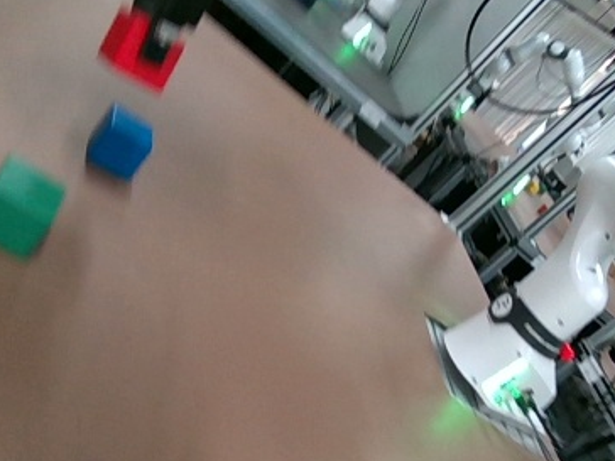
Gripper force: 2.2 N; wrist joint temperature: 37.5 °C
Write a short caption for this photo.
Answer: Colored blocks and a white robot arm at a brown work table in a lab.
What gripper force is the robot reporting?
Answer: The gripper force reads 2.2 N.
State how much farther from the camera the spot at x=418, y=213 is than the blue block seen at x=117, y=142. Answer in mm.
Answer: The difference in camera distance, the spot at x=418, y=213 minus the blue block seen at x=117, y=142, is 846 millimeters.
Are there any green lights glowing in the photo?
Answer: Yes, there are.
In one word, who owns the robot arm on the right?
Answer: Unknown
